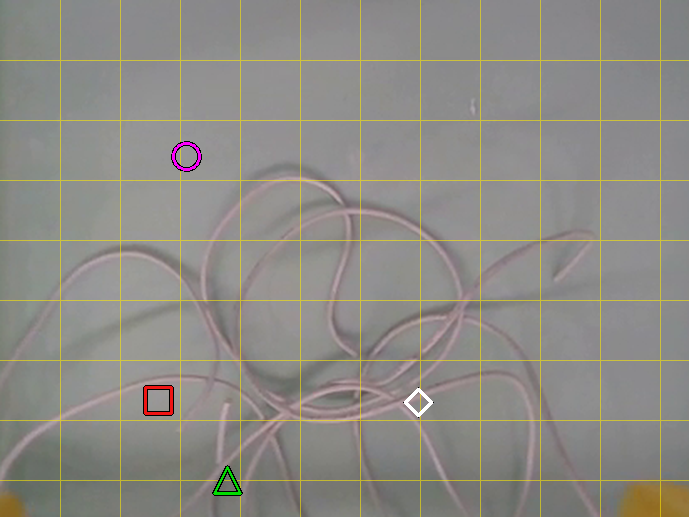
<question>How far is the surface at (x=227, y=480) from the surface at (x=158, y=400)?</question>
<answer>Around 34 millimetres</answer>
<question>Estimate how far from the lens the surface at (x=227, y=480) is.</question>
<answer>Around 204 millimetres</answer>
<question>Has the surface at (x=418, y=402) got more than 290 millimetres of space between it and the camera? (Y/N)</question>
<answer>N</answer>
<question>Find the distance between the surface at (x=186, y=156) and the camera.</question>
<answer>Around 207 millimetres</answer>
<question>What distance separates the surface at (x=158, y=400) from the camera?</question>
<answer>Around 206 millimetres</answer>
